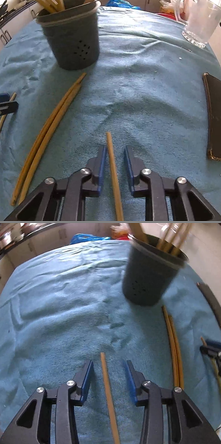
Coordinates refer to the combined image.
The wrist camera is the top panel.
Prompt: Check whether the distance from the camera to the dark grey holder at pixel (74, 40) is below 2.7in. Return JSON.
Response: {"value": false}

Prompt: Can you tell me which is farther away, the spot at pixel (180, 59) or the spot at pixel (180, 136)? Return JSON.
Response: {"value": "spot at pixel (180, 59)"}

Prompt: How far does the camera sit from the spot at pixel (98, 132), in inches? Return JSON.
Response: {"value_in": 5.3}

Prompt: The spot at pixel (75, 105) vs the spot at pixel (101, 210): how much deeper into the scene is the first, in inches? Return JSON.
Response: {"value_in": 2.0}

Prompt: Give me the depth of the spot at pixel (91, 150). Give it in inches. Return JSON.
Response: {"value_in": 5.0}

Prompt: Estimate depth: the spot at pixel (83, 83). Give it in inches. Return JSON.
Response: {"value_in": 6.4}

